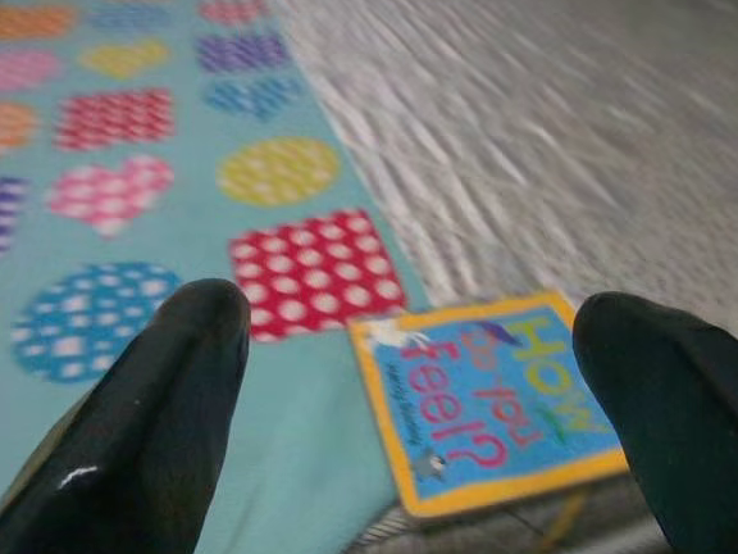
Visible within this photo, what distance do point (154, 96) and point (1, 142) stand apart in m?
0.188

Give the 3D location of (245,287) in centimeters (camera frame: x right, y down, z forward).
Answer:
(-10.5, 1.0, 44.9)

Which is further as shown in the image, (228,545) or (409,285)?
(409,285)

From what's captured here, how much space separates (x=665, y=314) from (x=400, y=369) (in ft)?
0.991

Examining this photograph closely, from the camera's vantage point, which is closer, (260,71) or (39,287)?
(39,287)

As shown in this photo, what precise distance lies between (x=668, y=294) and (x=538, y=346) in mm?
146

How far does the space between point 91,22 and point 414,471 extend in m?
0.934

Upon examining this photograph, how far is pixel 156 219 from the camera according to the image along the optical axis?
1.718 feet

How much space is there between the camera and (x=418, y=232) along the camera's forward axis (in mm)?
506

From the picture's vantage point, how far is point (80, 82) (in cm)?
73.7

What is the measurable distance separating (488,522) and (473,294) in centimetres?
19.3

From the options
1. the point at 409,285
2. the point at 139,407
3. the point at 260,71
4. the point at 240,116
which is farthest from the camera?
the point at 260,71

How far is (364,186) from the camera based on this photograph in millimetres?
560

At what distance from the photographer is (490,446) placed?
33.1 cm

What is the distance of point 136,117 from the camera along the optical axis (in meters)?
0.672

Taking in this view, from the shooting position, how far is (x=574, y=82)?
29.68 inches

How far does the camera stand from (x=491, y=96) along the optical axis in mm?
717

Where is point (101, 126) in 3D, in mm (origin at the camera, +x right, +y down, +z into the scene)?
(-332, -187, 655)

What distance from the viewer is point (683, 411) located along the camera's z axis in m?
0.070

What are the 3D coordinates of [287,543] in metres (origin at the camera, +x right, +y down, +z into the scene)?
(-0.045, 0.149, 0.291)

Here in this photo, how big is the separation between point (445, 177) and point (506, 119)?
0.535ft

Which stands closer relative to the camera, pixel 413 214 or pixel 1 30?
pixel 413 214

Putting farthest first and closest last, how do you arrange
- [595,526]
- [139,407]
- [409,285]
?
1. [409,285]
2. [595,526]
3. [139,407]
